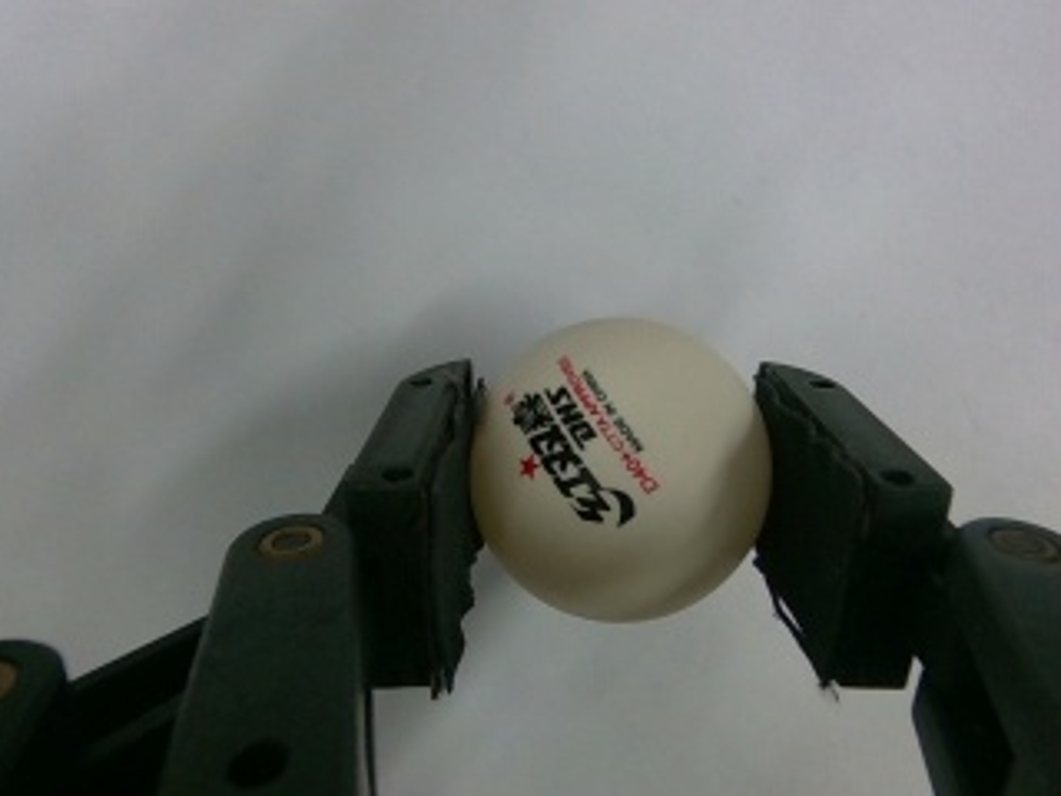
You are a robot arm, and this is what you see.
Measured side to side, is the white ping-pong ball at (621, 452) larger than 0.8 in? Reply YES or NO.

YES.

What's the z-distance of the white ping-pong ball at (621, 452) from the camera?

2.9 in.

